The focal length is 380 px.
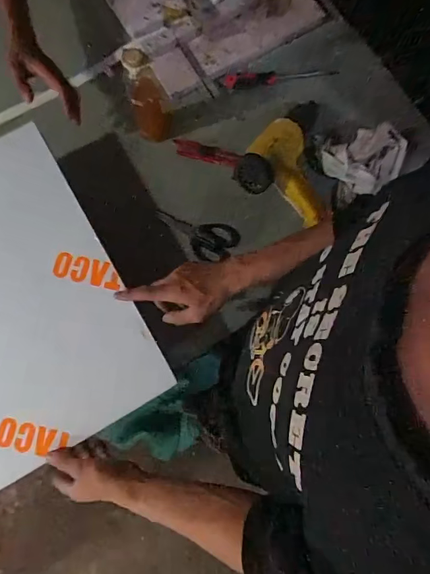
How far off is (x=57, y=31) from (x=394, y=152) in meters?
0.793

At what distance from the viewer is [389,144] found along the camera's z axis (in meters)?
0.701

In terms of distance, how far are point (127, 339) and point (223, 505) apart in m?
0.563

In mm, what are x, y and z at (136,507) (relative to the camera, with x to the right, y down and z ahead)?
(-102, 284, 487)

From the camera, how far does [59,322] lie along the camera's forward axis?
2.938 feet

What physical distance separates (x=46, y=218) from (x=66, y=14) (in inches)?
17.62

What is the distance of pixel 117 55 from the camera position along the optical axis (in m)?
0.756

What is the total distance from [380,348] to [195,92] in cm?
67.2

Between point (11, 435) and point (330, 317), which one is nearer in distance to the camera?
point (330, 317)

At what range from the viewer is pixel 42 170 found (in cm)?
74.3

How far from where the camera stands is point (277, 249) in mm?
539

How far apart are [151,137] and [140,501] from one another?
0.632 m

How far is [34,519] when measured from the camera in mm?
1405

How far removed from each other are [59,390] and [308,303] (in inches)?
29.21

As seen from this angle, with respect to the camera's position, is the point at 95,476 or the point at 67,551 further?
the point at 67,551

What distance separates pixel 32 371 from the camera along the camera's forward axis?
2.825ft

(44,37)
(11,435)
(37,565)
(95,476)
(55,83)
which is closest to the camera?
(95,476)

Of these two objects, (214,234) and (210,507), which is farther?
(214,234)

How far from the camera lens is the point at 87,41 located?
35.16 inches

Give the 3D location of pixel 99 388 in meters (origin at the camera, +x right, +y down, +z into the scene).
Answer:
(-0.284, 0.250, 0.930)

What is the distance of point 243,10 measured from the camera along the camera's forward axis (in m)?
0.749

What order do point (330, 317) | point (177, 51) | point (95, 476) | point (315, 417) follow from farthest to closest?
1. point (177, 51)
2. point (95, 476)
3. point (330, 317)
4. point (315, 417)

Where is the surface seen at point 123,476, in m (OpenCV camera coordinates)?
(-0.125, 0.259, 0.515)
